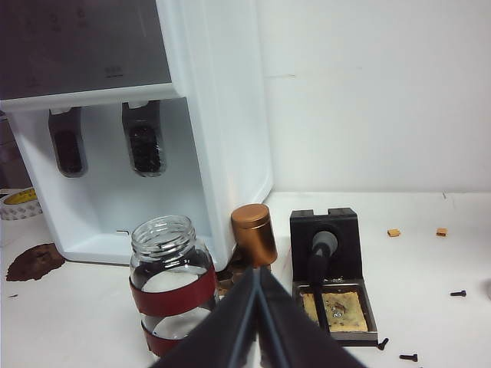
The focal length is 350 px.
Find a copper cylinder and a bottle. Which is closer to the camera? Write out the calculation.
Copper cylinder: pixel (251, 221), depth: about 40.4 cm
Bottle: pixel (173, 279), depth: about 25.2 cm
Compare the depths: 25.2 < 40.4
Closer: bottle
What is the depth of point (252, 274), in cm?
9.3
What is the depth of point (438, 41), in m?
0.475
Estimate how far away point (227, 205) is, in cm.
41.1
